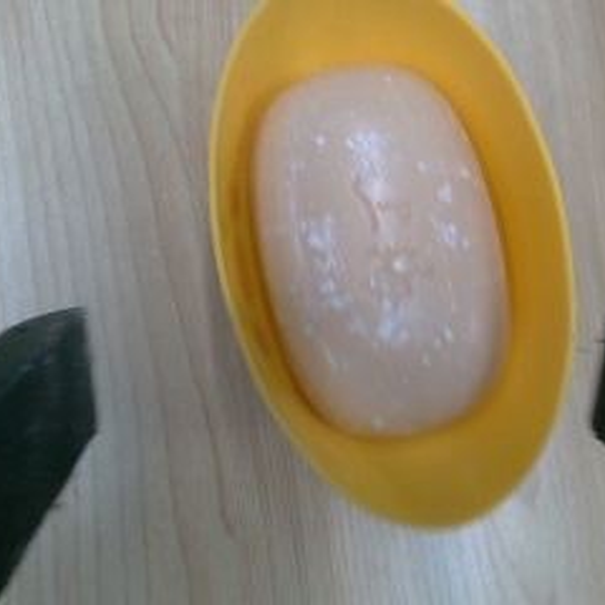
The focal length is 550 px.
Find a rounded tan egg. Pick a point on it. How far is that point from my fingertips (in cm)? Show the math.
Where the fingertips would meet: pixel (342, 334), depth ≈ 11.2 cm
Rounded tan egg: pixel (376, 223), depth ≈ 12.5 cm
Ahead = object depth - fingertip depth = 12.5 - 11.2 = 1.3 cm
Right of the fingertips ≈ 0.9 cm
Down from the fingertips ≈ -2.4 cm
Straight-line distance = sqrt(ahead^2 + right^2 + down^2) = sqrt(1.3^2 + 0.9^2 + (-2.4)^2) = 2.9 cm
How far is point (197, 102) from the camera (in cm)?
17.9
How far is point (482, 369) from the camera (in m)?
0.130
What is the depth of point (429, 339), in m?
0.125
